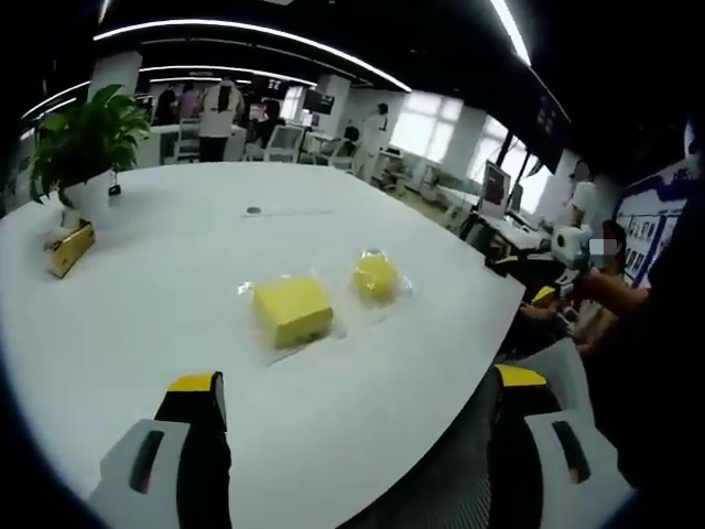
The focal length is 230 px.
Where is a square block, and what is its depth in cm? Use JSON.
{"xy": [293, 310], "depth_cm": 26.9}
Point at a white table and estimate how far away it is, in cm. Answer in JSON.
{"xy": [165, 276], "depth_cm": 27.8}
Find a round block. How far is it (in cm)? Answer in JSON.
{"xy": [375, 276], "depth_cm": 39.0}
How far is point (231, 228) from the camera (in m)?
0.447
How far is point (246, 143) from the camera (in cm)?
259.7
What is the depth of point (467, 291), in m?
0.522
